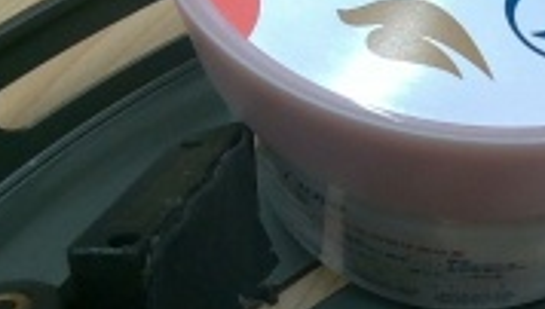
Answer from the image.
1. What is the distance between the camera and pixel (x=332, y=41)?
In camera coordinates, pixel (x=332, y=41) has a depth of 70 mm.
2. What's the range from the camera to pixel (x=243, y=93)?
The z-distance from the camera to pixel (x=243, y=93) is 77 mm.
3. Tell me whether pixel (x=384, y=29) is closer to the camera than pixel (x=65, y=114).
Yes.
